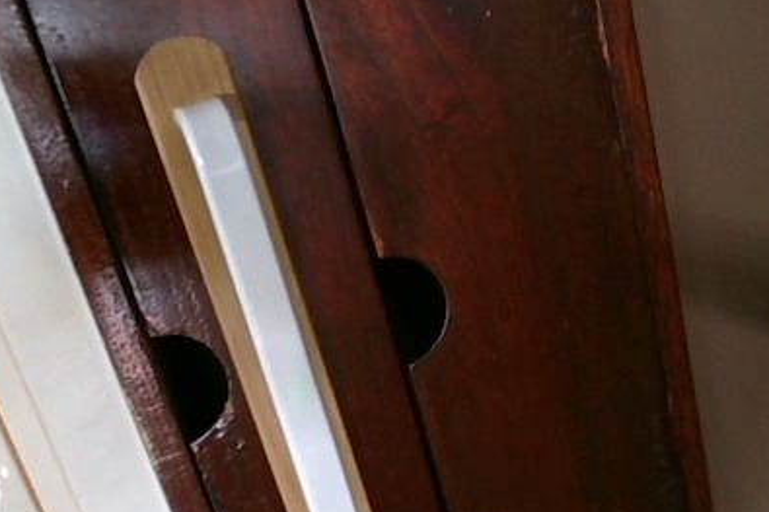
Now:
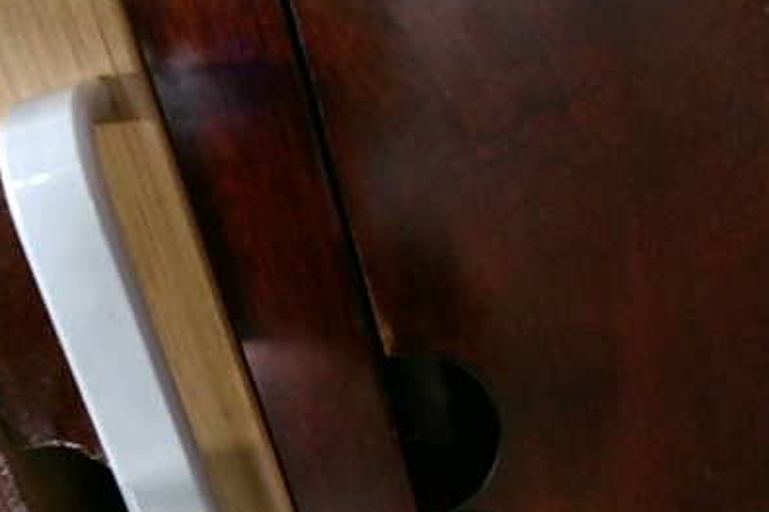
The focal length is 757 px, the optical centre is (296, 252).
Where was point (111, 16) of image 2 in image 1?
[221, 62]
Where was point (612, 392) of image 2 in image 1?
[507, 276]
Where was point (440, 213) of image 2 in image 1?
[405, 170]
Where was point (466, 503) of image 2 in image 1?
[428, 353]
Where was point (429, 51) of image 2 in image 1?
[395, 78]
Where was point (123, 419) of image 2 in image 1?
[252, 282]
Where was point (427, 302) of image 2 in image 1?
[399, 225]
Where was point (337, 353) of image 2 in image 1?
[349, 259]
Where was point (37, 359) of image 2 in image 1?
[165, 274]
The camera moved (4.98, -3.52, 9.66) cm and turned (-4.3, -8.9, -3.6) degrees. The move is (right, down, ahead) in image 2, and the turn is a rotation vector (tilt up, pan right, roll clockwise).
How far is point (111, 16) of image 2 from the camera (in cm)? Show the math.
In image 1: (221, 62)
Lens distortion: small
Corrected for the turn = (221, 62) rotated by (4.3, 8.9, 3.6) degrees = (353, 0)
Parallax in x = 353 - 111 = 242 px
Pixels from centre = 353 - 296 = 57 px
Depth = (focal length * move right - pixels from centre * move ahead) / parallax = (757 * 4.98 - 57 * 9.66) / 242 = (3769.86 - 550.62) / 242 = 3219.24 / 242 = 13.3 cm
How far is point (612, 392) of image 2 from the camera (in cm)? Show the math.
In image 1: (507, 276)
Lens distortion: small
Corrected for the turn = (507, 276) rotated by (4.3, 8.9, 3.6) degrees = (640, 237)
Parallax in y = 237 - 392 = -155 px
Pixels from centre = 237 - 252 = -15 px
Depth = (focal length * move down - pixels from centre * move ahead) / parallax = (757 * (-3.52) - (-15) * 9.66) / (-155) = (-2664.64 - (-144.9)) / (-155) = -2519.74 / (-155) = 16.3 cm
